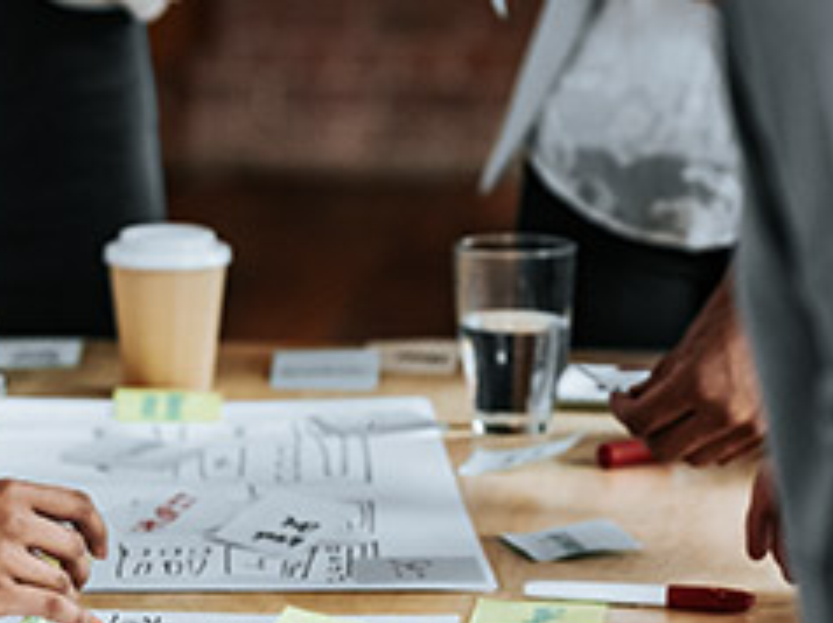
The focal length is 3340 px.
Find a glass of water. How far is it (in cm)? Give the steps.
Pixel: (512, 327)
Edges: (509, 432), (516, 236)
Size in pixels = sqrt((516 - 509)^2 + (432 - 236)^2) = 196 px
True size ≈ 12.9 cm
Distance from the camera = focal length * true size / size in pixels = 3340 * 12.9 / 196 = 219.8 cm
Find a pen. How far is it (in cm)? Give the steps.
Pixel: (645, 596)
Edges: (526, 589), (754, 600)
Size in pixels = sqrt((754 - 526)^2 + (600 - 589)^2) = 228 px
True size ≈ 12.4 cm
Distance from the camera = focal length * true size / size in pixels = 3340 * 12.4 / 228 = 181.6 cm
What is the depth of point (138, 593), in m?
1.86
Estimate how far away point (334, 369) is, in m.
2.40
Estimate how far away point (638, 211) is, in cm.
253.9
